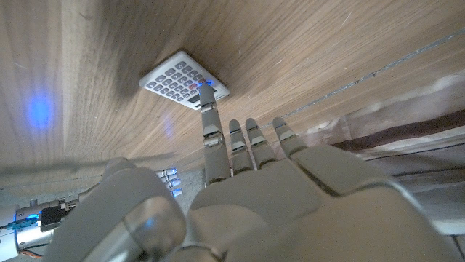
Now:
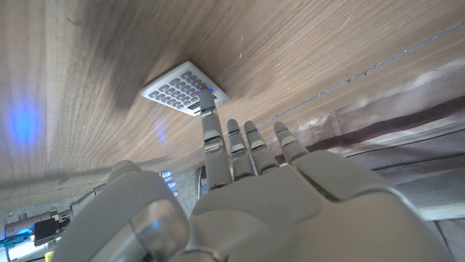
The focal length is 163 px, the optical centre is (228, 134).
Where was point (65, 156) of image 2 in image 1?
[79, 146]
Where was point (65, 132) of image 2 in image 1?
[78, 122]
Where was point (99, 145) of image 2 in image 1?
[109, 136]
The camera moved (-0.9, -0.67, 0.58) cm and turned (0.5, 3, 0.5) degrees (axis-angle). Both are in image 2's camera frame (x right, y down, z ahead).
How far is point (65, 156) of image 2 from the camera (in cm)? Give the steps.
In image 1: (79, 146)
Lens distortion: small
With the camera's turn undone = (79, 146) rotated by (-0.5, -3, -0.5) degrees = (63, 149)
Shift in y = 149 - 156 = -7 px, too small to triangulate
Depth by eye ~ 18.0 cm
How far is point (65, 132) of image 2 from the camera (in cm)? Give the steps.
In image 1: (78, 122)
Lens distortion: small
With the camera's turn undone = (78, 122) rotated by (-0.5, -3, -0.5) degrees = (61, 124)
Shift in y = 124 - 132 = -8 px, too small to triangulate
Depth by eye ~ 13.8 cm
